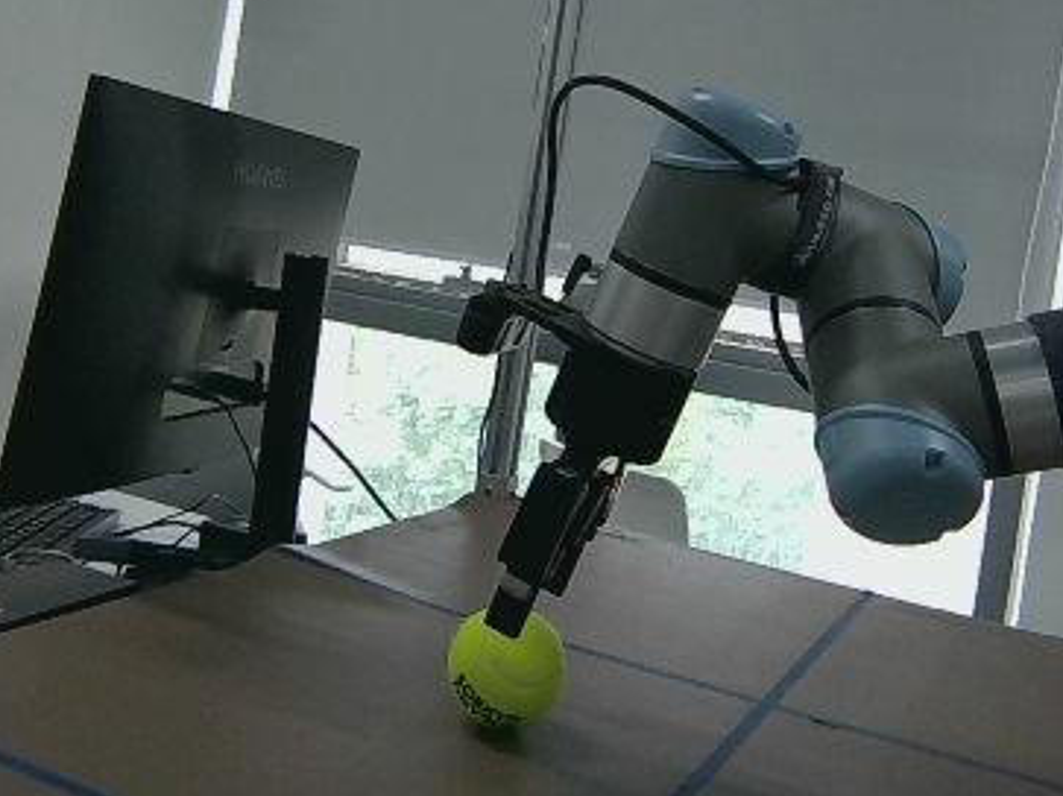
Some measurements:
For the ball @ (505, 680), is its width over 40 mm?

yes

